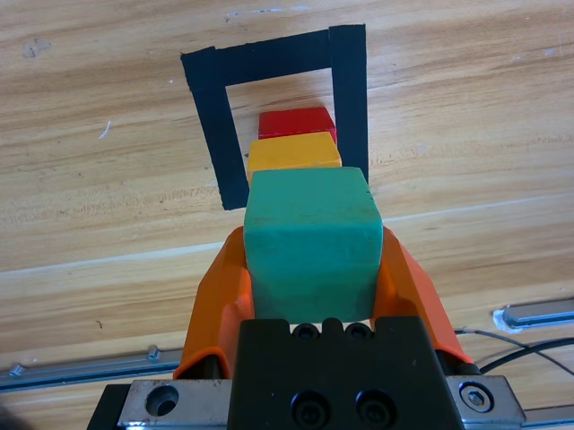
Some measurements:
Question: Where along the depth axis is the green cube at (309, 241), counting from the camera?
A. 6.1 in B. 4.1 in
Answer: B. 4.1 in

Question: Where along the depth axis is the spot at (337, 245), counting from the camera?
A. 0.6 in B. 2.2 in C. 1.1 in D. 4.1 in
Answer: D. 4.1 in

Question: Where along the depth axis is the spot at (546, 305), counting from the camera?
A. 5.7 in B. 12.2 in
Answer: B. 12.2 in

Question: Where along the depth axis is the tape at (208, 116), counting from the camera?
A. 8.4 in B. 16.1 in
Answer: A. 8.4 in

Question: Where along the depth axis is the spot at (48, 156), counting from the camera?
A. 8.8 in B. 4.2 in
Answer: A. 8.8 in

